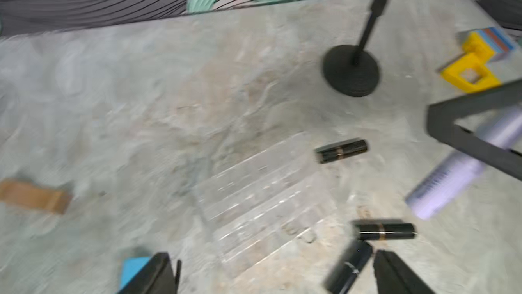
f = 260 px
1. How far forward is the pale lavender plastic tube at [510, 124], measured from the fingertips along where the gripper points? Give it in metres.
About 0.061 m, forward only.
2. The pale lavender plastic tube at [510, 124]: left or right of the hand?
Looks like right.
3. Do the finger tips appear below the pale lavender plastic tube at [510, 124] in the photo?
Yes.
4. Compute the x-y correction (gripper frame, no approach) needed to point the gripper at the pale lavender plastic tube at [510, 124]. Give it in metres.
Move the gripper 0.126 m to the right and 0.021 m up.
